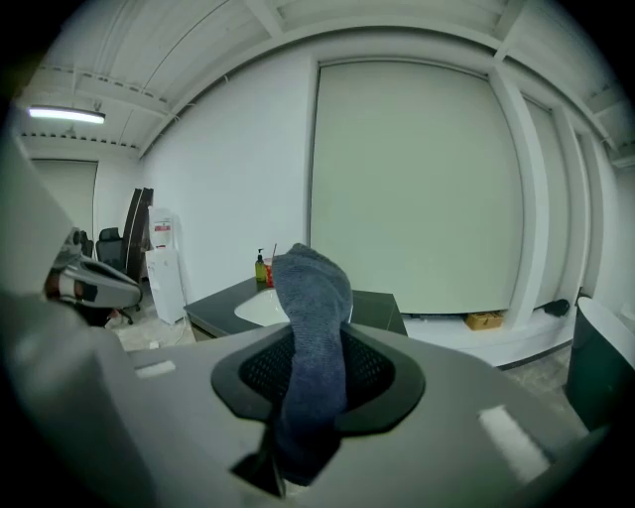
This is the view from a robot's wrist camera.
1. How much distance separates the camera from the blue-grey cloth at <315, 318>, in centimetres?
I'd estimate 9.1 cm.
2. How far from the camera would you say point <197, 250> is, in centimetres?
Somewhere near 117.1 cm.
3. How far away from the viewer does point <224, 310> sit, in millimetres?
That's 491 mm.
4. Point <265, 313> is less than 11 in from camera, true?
no
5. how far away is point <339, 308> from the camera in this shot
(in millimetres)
Looks like 99 mm.
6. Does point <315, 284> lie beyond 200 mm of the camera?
no
